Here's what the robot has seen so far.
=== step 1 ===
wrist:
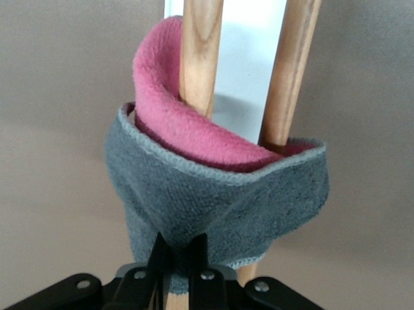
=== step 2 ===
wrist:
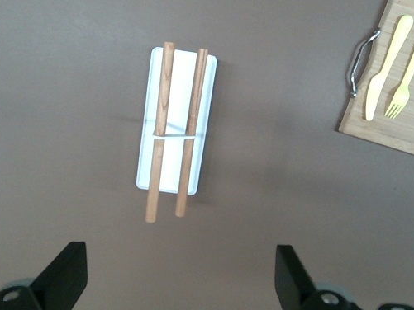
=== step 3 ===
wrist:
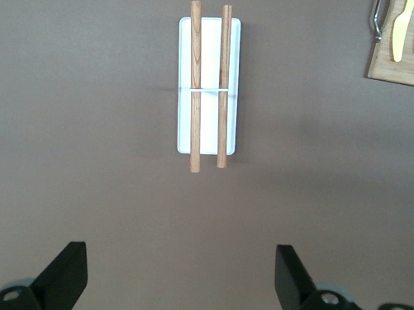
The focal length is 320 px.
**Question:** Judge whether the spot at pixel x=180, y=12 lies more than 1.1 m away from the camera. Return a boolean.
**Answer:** False

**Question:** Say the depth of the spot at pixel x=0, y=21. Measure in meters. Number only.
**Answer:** 0.552

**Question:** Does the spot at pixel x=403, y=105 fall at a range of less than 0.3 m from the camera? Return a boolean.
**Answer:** False

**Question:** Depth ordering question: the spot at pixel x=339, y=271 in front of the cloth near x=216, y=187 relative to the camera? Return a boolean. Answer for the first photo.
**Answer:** False

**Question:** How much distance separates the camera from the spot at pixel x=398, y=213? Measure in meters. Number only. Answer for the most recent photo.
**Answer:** 0.624

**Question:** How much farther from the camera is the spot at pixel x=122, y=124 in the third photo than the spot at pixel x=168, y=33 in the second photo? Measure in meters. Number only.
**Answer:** 0.086

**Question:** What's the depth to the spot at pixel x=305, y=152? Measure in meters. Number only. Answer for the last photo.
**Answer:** 0.600

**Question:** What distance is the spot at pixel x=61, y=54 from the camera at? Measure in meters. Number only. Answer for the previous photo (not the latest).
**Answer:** 0.504

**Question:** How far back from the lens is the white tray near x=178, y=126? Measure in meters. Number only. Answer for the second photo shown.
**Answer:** 0.541

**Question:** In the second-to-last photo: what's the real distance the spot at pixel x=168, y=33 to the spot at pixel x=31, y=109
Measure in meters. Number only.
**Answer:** 0.261

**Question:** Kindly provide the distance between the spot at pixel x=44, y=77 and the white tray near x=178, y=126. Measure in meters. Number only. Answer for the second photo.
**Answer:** 0.234

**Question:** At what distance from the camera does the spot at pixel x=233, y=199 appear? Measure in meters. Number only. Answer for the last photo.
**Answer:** 0.622

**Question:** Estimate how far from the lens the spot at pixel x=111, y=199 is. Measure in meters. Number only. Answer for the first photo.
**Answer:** 0.322

